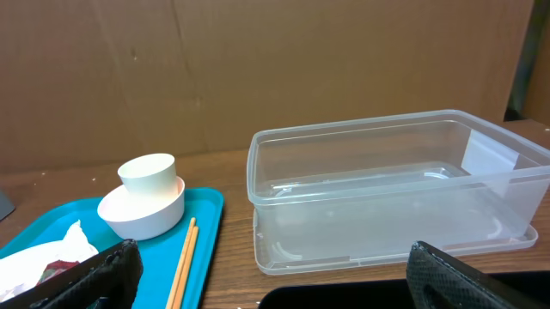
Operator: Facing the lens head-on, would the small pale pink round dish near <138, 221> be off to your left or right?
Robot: right
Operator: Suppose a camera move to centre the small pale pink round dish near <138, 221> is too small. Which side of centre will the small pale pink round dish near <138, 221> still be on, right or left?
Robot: left
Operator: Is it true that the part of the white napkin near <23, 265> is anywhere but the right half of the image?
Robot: yes
